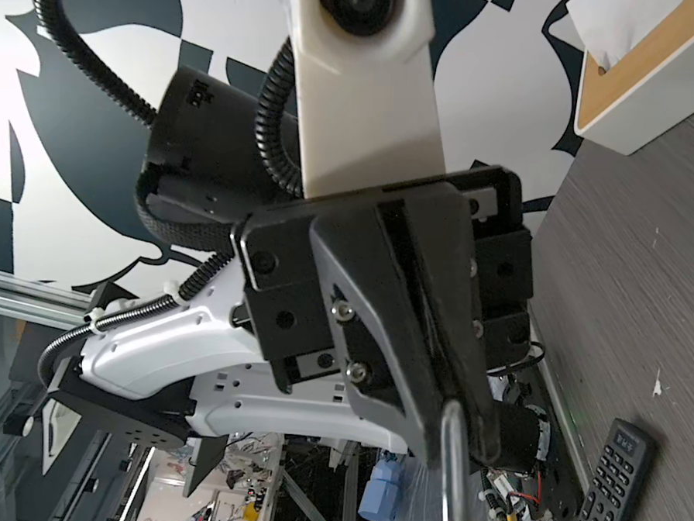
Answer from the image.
1. Taking 20 cm as the threshold, is the steel shackle at (452, 467) beyond it from the camera? (yes/no)
No
2. farther from camera: the spot at (257, 258) or the spot at (135, 74)?
The spot at (135, 74)
3. what's the gap in depth from the spot at (102, 322) to the spot at (534, 119)
19.9 cm
4. So how far away from us is the spot at (644, 87) in this picture?
39.8 cm
5. At what distance from the camera does the spot at (134, 346) appear?
41.9 cm
6. Please tell me the depth of the spot at (396, 215) as seen from the camera.
15.8 cm
